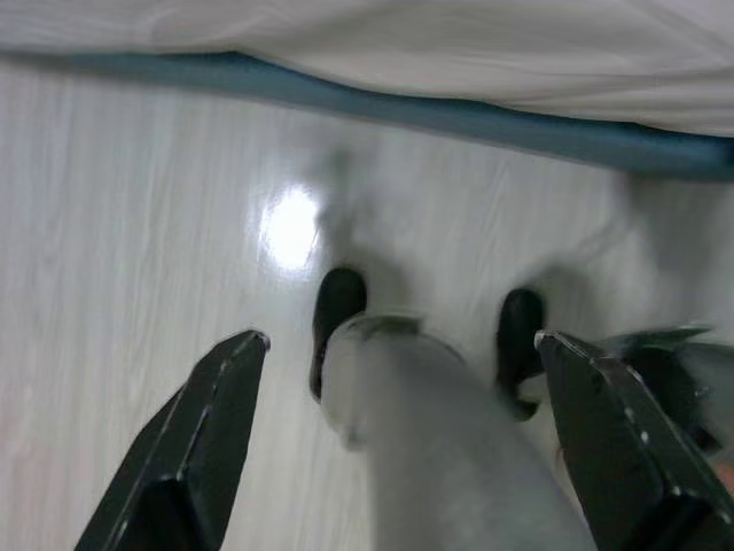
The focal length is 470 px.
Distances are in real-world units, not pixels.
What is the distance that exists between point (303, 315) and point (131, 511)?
57.1 cm

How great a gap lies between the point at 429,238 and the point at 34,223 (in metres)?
0.513

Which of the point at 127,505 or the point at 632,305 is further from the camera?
the point at 632,305

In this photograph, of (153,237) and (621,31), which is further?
(153,237)

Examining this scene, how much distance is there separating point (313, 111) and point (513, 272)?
344 millimetres

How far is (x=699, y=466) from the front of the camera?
2.68 inches

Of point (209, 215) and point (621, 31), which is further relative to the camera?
point (209, 215)

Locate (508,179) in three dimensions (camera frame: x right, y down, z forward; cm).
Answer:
(19.0, -13.1, 64.0)

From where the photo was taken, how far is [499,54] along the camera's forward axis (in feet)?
0.872

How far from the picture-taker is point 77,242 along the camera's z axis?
604 millimetres

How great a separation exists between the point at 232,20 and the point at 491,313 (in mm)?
495

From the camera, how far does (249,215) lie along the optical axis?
61.6 cm

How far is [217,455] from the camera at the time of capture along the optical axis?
7.4 cm

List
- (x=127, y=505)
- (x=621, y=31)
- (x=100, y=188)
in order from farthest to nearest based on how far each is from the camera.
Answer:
(x=100, y=188) > (x=621, y=31) > (x=127, y=505)

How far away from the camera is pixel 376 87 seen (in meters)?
0.347

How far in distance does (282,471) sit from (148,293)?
1.008 ft

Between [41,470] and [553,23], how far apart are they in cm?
76.6

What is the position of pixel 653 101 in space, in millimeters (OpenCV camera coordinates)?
(169, -104, 277)

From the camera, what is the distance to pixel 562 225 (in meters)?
0.648

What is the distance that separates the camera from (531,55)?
0.259 meters

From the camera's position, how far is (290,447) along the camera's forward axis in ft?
2.134

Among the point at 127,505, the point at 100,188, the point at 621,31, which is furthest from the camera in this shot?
the point at 100,188

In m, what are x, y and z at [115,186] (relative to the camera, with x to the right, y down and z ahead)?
(-0.327, -0.114, 0.598)
